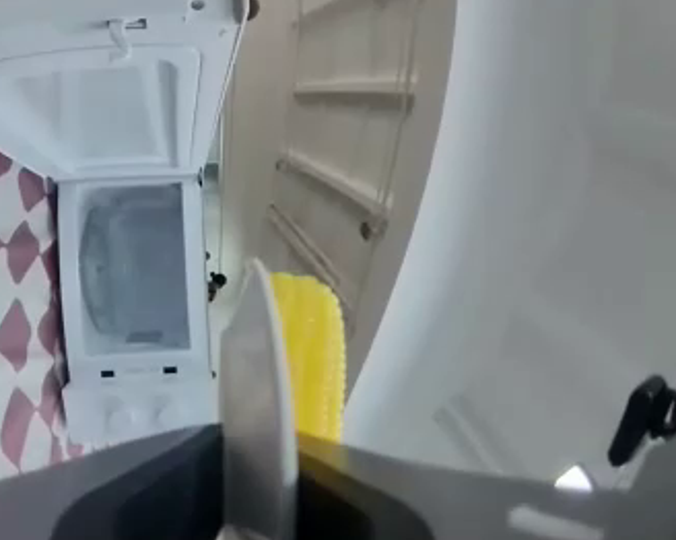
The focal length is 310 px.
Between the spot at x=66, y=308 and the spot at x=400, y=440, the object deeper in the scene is the spot at x=400, y=440.
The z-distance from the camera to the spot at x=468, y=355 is 9.5 ft.
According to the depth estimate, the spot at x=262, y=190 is 18.6 ft from the camera.
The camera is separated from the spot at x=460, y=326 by 8.3 ft.
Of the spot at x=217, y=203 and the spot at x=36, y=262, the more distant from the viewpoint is the spot at x=217, y=203.
